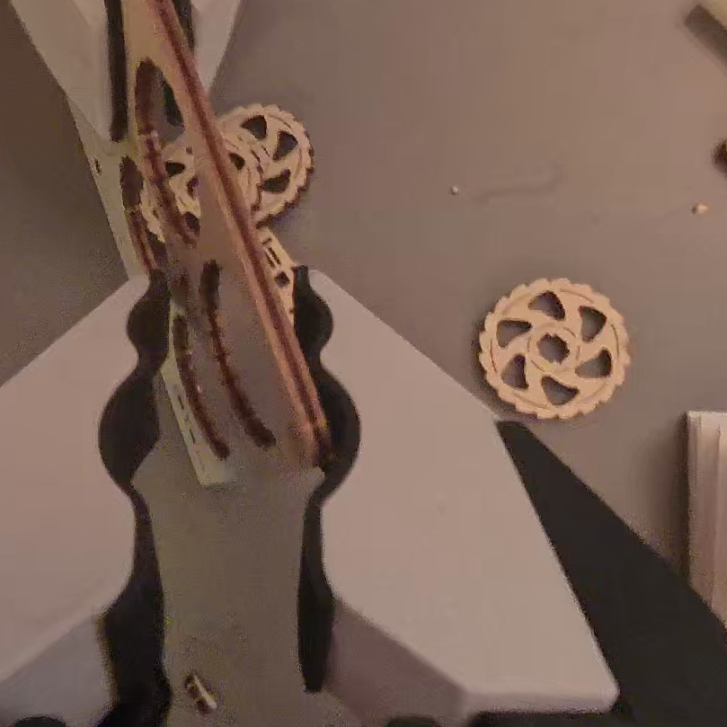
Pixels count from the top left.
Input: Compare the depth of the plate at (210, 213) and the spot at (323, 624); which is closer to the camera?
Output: The spot at (323, 624)
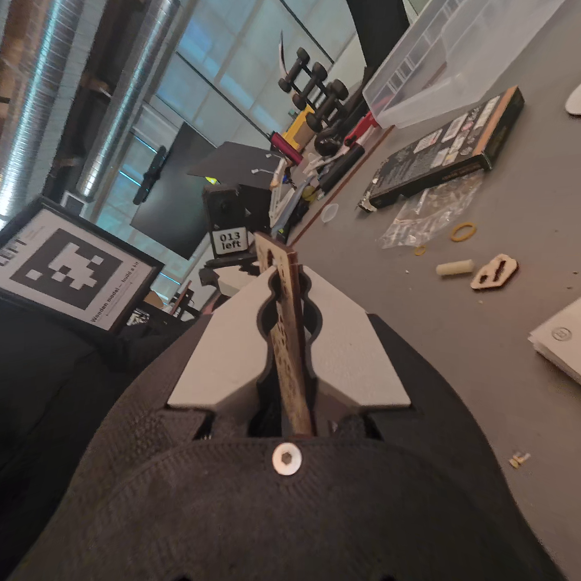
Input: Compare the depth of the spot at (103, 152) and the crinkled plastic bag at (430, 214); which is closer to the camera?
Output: The crinkled plastic bag at (430, 214)
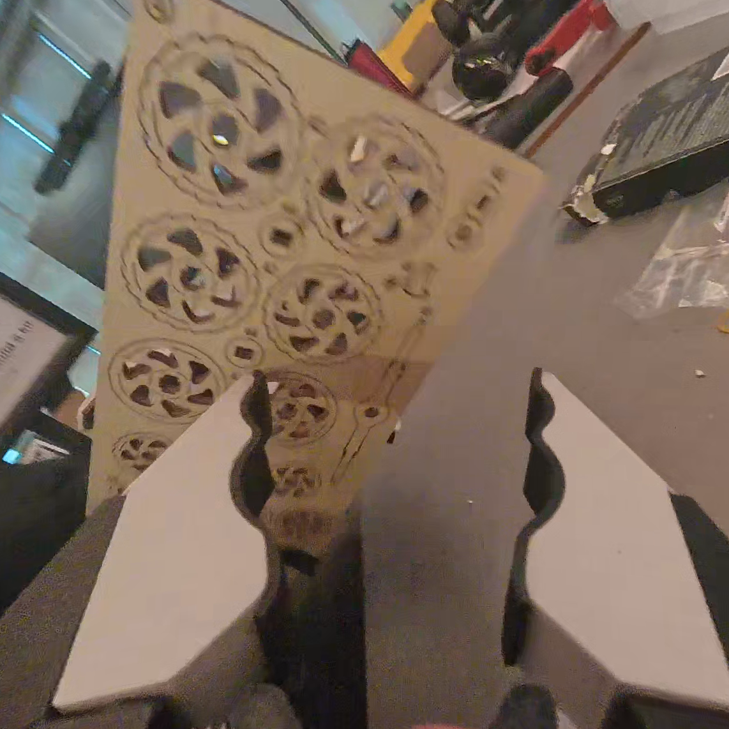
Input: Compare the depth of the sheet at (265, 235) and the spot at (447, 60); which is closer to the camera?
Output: The sheet at (265, 235)
